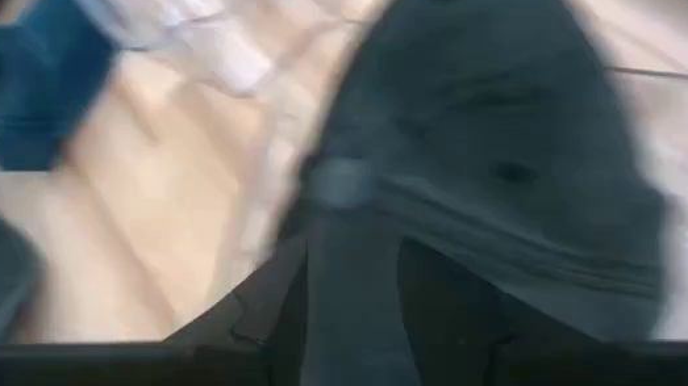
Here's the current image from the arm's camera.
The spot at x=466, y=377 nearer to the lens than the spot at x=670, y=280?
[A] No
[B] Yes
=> B
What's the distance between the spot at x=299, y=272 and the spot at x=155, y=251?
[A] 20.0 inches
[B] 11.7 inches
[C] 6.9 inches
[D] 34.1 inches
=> B
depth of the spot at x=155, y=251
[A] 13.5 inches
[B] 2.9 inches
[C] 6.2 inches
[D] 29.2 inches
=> A
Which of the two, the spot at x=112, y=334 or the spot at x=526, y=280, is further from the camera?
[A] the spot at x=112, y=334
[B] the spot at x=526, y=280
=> A
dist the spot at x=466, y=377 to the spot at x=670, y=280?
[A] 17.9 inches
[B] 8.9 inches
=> B
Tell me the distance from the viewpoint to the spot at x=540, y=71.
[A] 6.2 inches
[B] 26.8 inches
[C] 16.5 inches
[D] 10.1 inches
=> D
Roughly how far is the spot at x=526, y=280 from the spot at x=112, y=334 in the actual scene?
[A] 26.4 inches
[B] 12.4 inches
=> B
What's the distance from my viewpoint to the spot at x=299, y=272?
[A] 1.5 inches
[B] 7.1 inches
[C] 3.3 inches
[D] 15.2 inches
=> C
